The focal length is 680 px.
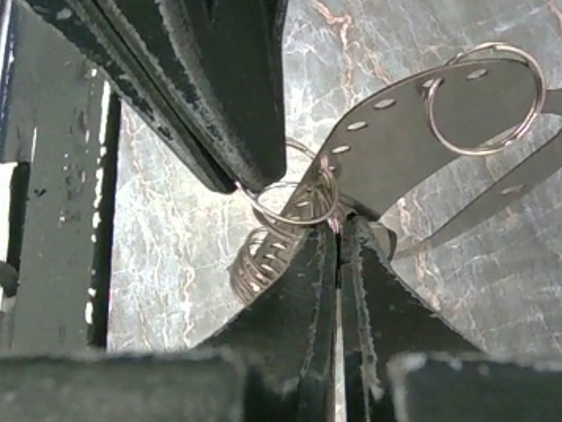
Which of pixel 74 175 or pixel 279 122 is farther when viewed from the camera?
pixel 74 175

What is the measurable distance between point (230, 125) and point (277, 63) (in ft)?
0.07

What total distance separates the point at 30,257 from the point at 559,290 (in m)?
0.23

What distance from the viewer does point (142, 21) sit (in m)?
0.10

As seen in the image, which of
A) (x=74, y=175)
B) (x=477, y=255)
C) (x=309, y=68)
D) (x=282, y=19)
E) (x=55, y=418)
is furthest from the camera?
(x=74, y=175)

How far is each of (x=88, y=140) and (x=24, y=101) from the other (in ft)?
0.15

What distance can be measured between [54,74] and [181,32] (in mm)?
265

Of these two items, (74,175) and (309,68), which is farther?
(74,175)

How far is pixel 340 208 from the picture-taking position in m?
0.15

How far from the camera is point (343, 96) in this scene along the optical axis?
0.29 m

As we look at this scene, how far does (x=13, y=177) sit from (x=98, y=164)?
0.151 feet

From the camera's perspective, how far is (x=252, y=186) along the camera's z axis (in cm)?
13.4

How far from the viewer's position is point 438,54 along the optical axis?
0.28 m

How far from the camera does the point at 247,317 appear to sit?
94mm

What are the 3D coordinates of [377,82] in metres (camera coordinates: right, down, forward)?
(0.041, -0.055, 0.285)

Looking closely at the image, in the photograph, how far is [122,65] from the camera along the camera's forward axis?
0.11m

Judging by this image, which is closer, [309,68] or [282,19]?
[282,19]

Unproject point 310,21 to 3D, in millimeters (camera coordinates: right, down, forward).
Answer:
(14, -86, 302)

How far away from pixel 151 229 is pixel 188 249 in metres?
0.02

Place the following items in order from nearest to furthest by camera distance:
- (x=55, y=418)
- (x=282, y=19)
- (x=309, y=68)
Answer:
(x=55, y=418)
(x=282, y=19)
(x=309, y=68)

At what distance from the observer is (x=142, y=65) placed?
109 millimetres

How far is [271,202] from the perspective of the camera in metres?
0.29

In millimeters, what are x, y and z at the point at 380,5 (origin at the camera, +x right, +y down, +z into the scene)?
(44, -91, 292)
